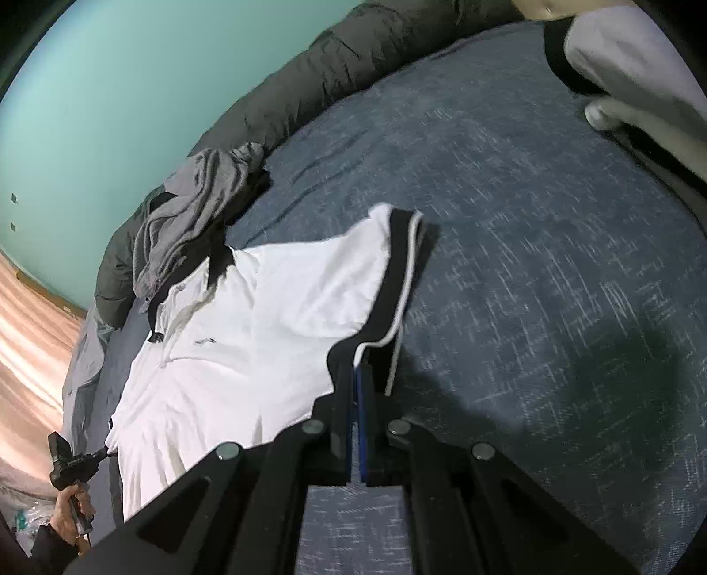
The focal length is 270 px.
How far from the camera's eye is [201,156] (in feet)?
1.469

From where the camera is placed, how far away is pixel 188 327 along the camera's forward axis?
0.948 ft

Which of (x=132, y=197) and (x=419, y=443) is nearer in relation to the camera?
(x=419, y=443)

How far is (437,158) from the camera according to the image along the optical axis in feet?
0.637

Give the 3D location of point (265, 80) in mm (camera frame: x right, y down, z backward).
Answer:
(-212, -545, -471)

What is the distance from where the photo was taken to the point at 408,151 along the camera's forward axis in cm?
22.5

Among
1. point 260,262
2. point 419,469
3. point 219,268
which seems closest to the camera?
point 419,469

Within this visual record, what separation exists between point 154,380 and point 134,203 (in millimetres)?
970

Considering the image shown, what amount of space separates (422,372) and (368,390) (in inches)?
1.44

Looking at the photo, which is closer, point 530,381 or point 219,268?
point 530,381

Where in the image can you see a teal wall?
(133, 66)

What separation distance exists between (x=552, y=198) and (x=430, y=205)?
0.084 metres

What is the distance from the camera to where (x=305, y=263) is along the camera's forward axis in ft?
0.697

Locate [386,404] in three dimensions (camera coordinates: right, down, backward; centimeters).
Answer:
(1.2, 3.6, -9.1)

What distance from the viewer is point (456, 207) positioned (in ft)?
0.516

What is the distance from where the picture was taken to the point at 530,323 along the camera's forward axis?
9.9 centimetres

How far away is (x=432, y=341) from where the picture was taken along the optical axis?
0.415 feet

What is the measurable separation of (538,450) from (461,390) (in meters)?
0.045
